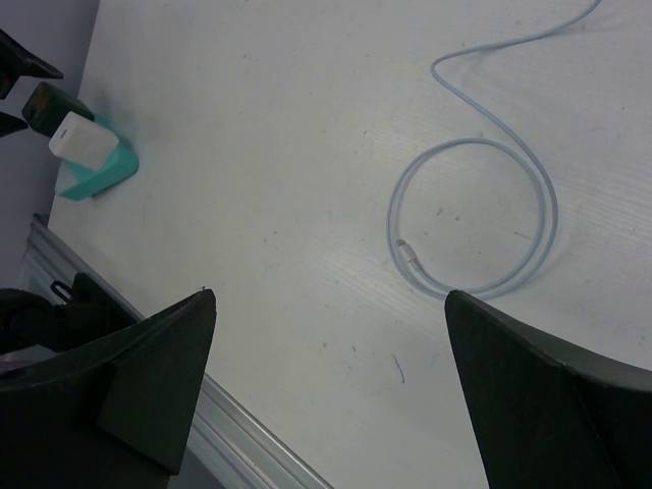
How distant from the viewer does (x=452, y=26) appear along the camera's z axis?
12.57 inches

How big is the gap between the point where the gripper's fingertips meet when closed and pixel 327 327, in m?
0.23

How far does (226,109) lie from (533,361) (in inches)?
17.52

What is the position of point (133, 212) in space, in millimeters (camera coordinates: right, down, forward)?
(-275, -53, 548)

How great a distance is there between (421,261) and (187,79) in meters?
0.38

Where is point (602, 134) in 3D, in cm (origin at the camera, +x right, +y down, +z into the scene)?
(17.9, -7.7, 26.4)

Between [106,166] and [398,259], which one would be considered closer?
[398,259]

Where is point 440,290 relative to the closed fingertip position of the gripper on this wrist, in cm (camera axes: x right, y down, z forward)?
(8.6, 1.4, 17.0)

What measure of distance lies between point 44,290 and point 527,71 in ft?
2.53

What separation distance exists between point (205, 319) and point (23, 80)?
0.70 meters

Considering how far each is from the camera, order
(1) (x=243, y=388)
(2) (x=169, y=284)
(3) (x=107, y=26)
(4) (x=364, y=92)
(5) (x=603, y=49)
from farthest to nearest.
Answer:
1. (3) (x=107, y=26)
2. (2) (x=169, y=284)
3. (1) (x=243, y=388)
4. (4) (x=364, y=92)
5. (5) (x=603, y=49)

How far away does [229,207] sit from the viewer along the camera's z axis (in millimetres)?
448

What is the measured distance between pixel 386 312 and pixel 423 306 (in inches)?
1.31

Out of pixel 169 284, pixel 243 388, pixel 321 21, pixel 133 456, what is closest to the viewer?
pixel 133 456

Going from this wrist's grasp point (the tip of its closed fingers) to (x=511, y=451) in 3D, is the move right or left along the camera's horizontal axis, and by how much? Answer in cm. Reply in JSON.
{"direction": "right", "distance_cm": 4.4}

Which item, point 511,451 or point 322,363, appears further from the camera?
point 322,363

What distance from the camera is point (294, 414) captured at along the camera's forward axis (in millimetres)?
392

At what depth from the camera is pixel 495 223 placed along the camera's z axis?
298 millimetres

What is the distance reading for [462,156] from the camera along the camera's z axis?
1.027 feet

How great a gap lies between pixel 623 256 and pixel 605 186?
0.05 metres

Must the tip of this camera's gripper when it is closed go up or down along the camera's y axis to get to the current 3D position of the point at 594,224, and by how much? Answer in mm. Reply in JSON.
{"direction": "up", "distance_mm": 35}

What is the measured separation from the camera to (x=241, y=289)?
1.427 ft

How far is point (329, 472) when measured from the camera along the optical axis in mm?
369

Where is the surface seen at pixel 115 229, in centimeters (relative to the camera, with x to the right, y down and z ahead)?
(-31.4, -3.0, 57.2)

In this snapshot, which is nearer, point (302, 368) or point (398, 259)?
point (398, 259)

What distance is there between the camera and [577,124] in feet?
0.89

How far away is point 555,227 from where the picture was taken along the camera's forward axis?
26.9 cm
